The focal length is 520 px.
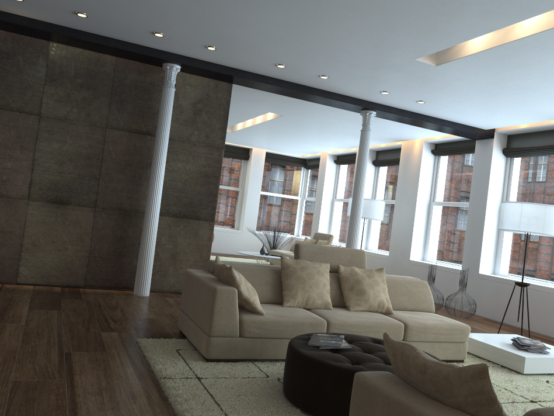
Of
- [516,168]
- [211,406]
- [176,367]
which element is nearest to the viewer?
[211,406]

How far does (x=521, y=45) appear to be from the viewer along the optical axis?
15.4 feet

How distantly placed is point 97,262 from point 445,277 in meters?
5.82

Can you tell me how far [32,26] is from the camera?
5714 mm

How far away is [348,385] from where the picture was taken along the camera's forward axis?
294 centimetres

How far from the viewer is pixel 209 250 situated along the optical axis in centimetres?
703

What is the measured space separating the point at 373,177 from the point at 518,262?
178 inches

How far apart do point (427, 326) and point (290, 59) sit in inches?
130

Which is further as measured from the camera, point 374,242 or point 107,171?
point 374,242

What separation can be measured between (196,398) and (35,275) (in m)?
3.89

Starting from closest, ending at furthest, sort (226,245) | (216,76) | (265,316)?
(265,316) < (216,76) < (226,245)

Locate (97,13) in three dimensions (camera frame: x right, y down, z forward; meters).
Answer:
(-1.83, -1.98, 5.28)

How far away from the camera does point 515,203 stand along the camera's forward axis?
20.8 ft

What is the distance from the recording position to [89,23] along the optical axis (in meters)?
5.62

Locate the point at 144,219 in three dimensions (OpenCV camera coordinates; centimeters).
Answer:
(-164, 15, 644)

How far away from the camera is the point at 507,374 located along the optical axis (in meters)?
4.67

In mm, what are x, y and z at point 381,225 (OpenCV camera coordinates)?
(2345, 399, 11586)

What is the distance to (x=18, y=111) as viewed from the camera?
6074 millimetres

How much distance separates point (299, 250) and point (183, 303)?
1.18m

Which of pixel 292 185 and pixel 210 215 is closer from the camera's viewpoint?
pixel 210 215

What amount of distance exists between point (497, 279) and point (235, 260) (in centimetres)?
634

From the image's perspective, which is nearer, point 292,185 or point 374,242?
point 374,242

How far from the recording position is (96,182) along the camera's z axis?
6.43m
